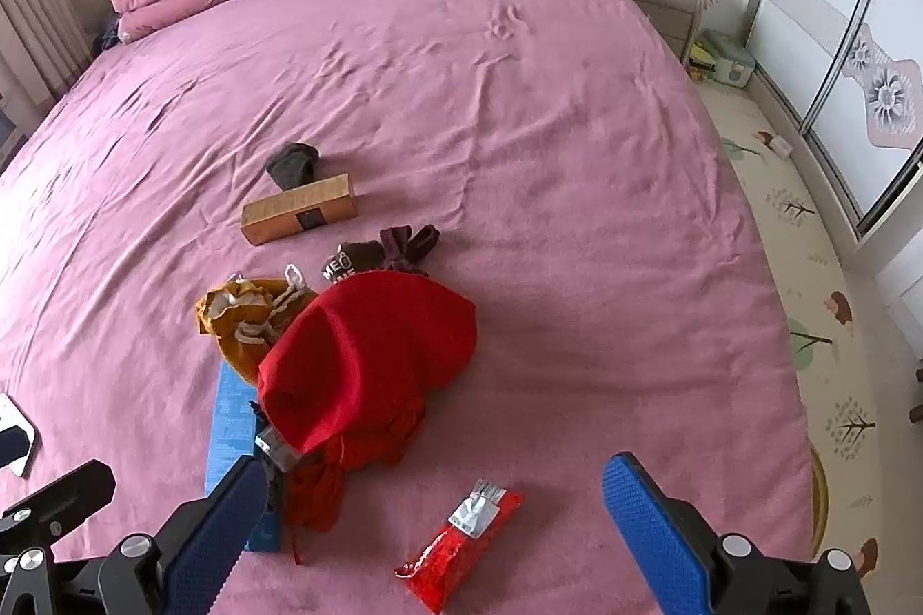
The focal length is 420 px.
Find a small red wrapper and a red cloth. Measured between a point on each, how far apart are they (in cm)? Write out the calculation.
Small red wrapper: at (484, 512), depth ≈ 27.0 cm
Red cloth: at (385, 338), depth ≈ 27.3 cm
Gap in the image plane ≈ 13.6 cm
Depth gap = 27.3 - 27.0 = 0.3 cm
Total distance = sqrt(gap in the image plane^2 + depth gap^2) = sqrt(13.6^2 + 0.3^2) = 13.6 cm
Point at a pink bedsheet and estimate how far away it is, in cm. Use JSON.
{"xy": [492, 95], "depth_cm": 49.5}
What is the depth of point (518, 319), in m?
0.36
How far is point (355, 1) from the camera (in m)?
0.73
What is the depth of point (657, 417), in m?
0.31
